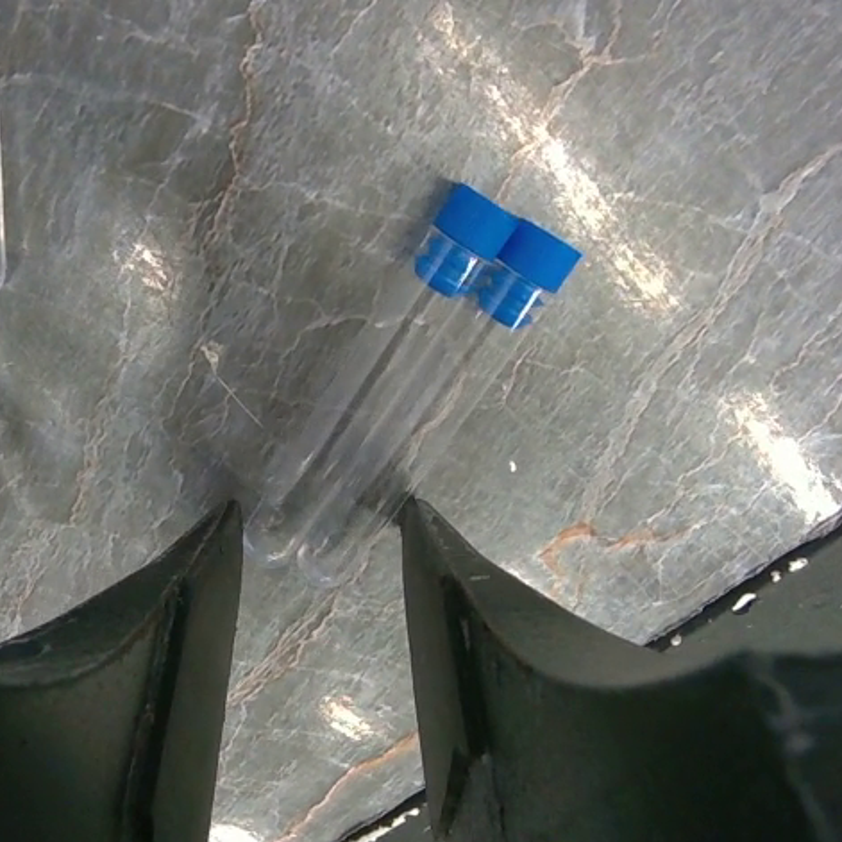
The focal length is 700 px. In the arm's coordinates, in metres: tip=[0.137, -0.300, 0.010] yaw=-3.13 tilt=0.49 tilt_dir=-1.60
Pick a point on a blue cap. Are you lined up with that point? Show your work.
Blue cap: pixel (535, 251)
Where the gripper would land: (320, 513)
Gap right in the picture ≈ 0.039 m
Gap up in the picture ≈ 0.057 m
Picture right, in the arm's axes = (cos(yaw), sin(yaw)) = (cos(-3.13), sin(-3.13)) = (-1.000, -0.012)
Picture up, in the arm's axes = (-sin(yaw), cos(yaw)) = (0.012, -1.000)
Move = gap right × picture right + gap up × picture up = 0.039 × (-1.000, -0.012) + 0.057 × (0.012, -1.000) = (-0.038, -0.057) m
Target = tip + move = (0.137, -0.300) + (-0.038, -0.057) = (0.099, -0.357) m
Length of the move = √((-0.038)² + (-0.057)²) = 0.069 m
Lined up (within 0.02 m)? 0.069 ≥ 0.02, so no
